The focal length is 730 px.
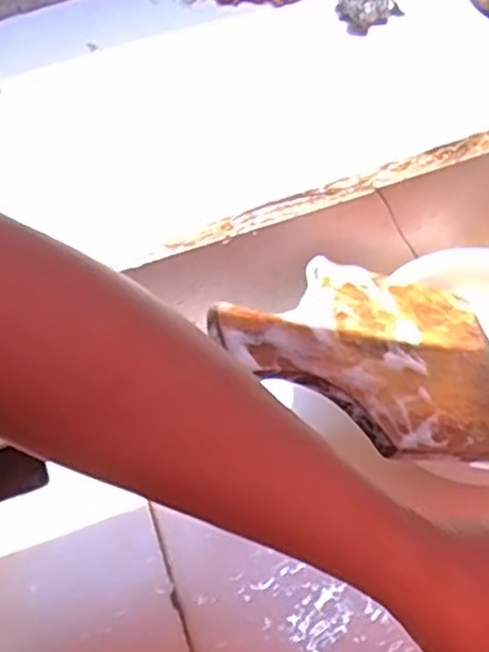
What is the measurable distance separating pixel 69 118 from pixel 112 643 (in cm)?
43.3

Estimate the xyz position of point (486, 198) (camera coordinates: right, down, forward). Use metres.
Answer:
(0.200, -0.106, 0.593)

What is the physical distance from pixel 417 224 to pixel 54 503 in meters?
0.383

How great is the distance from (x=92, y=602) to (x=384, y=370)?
0.294 m

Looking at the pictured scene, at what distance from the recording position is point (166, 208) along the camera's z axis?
0.705m

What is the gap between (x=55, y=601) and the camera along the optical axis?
1.904 ft

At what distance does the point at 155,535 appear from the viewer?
1.967ft

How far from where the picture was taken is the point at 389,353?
0.521m

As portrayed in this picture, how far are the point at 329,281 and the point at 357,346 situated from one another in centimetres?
5.8

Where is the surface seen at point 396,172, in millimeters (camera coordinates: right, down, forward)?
(111, -113, 530)

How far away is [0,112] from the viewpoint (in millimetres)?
617

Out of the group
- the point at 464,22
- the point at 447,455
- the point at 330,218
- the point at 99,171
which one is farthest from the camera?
the point at 99,171

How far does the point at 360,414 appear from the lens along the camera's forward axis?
0.469 metres

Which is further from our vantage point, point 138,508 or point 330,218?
point 138,508

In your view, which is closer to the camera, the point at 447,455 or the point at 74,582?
the point at 447,455

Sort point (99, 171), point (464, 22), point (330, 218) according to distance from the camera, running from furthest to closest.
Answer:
point (99, 171) → point (464, 22) → point (330, 218)

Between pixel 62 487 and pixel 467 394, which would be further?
pixel 62 487

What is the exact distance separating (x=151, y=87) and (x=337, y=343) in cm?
30.5

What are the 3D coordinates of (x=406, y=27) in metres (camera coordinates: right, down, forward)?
(0.136, -0.250, 0.607)

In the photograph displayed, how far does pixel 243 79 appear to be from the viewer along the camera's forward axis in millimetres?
647

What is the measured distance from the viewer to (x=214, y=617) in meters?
0.561

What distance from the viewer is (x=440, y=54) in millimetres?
613

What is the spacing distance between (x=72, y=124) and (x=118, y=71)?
62 millimetres
